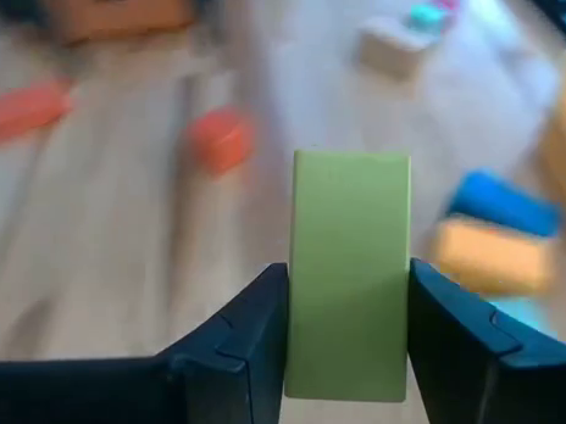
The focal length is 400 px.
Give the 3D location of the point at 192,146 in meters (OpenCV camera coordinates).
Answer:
(-0.067, -0.049, 0.302)

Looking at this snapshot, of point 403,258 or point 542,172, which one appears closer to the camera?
point 403,258

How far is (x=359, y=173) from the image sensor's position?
0.095 m

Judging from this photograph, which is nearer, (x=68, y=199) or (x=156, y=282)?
(x=156, y=282)

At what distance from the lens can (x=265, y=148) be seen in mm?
302

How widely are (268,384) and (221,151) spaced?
0.210 metres

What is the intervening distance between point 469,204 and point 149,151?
224 millimetres

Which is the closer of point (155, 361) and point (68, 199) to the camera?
point (155, 361)

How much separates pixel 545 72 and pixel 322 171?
15.69 inches

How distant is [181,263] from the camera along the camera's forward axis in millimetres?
243

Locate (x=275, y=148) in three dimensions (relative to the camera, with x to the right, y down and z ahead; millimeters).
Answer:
(-5, -49, 303)

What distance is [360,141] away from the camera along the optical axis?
1.013ft

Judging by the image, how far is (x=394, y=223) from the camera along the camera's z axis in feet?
0.301

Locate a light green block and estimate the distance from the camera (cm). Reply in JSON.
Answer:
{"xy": [349, 222], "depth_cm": 9.2}

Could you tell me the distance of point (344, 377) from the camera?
8.7cm

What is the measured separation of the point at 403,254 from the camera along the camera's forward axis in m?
0.091

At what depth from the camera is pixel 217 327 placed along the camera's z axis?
7.1 cm

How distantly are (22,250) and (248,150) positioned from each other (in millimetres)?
153
